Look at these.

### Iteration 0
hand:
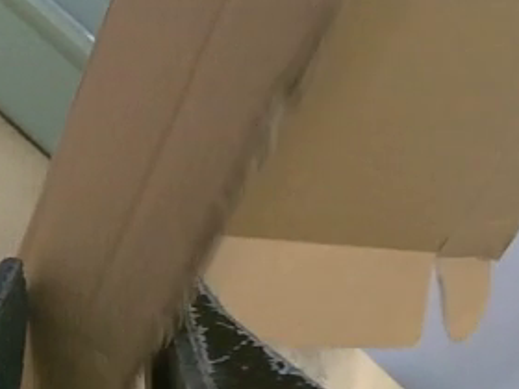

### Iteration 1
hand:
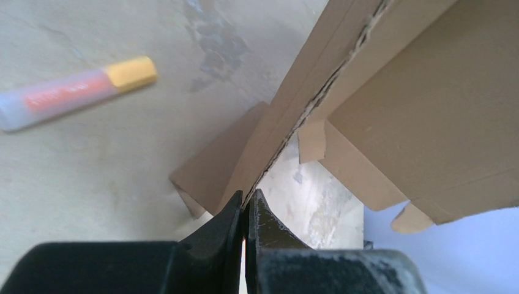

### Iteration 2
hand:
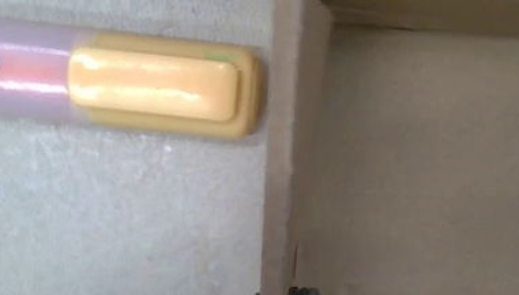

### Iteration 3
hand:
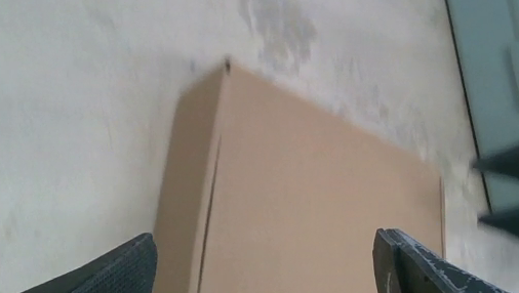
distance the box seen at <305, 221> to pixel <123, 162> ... 5 in
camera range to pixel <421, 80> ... 22 in
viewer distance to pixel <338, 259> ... 12 in
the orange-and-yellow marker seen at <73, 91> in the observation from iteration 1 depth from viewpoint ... 7 in
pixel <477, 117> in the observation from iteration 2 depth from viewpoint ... 6 in
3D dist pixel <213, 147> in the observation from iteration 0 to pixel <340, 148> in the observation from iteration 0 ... 12 in
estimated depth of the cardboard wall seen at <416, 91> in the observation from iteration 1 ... 12 in
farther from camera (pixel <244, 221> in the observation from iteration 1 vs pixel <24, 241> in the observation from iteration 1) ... pixel <24, 241> in the observation from iteration 1
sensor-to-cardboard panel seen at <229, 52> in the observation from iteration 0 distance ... 5 in
